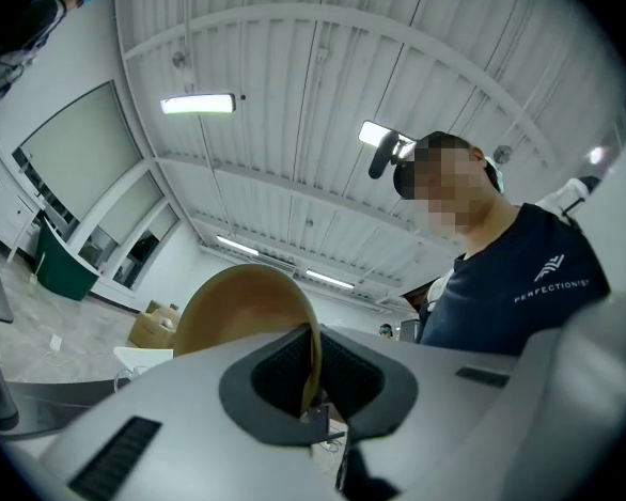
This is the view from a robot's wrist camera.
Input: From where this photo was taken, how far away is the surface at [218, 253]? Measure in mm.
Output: 4553 millimetres
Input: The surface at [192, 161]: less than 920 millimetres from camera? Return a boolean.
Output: false
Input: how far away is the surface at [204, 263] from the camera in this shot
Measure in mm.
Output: 4526 millimetres
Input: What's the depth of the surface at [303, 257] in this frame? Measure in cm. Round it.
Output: 363 centimetres
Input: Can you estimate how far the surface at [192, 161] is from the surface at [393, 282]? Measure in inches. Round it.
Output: 190 inches
